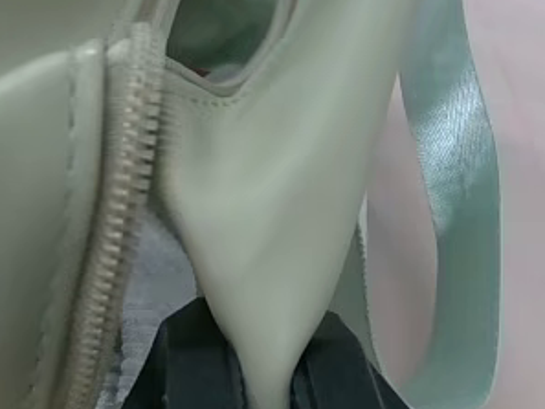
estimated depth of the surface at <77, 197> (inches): 2.9
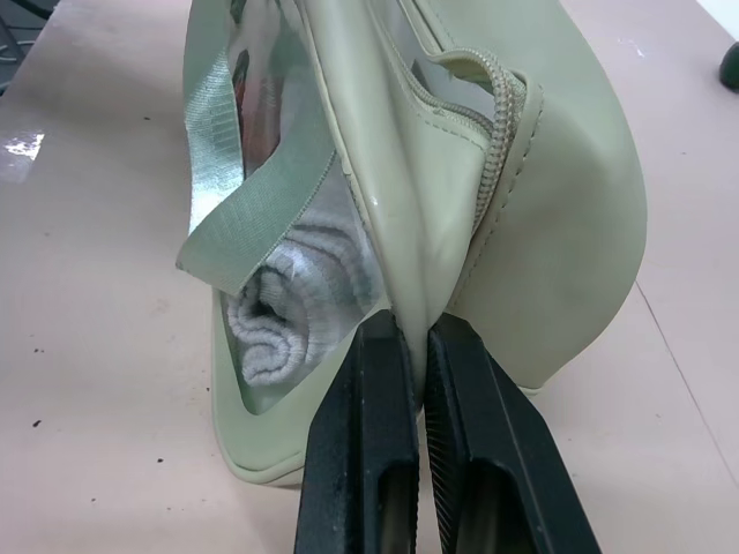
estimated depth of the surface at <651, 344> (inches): 9.9
